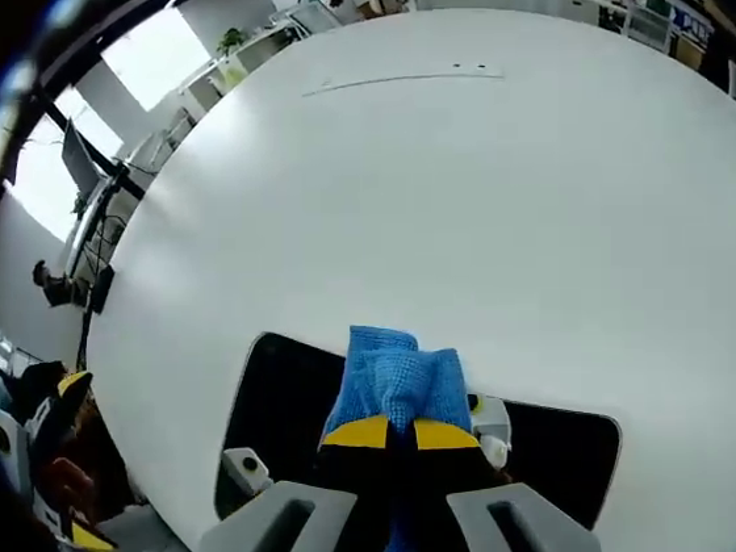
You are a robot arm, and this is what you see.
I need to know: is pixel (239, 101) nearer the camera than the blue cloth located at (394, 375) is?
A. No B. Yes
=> A
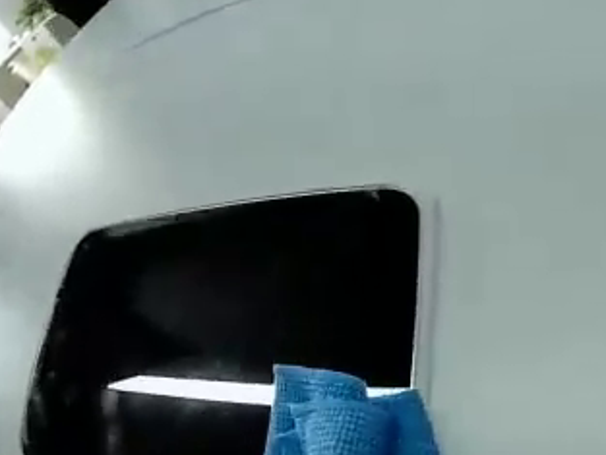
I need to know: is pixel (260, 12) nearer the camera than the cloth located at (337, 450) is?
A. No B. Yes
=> A
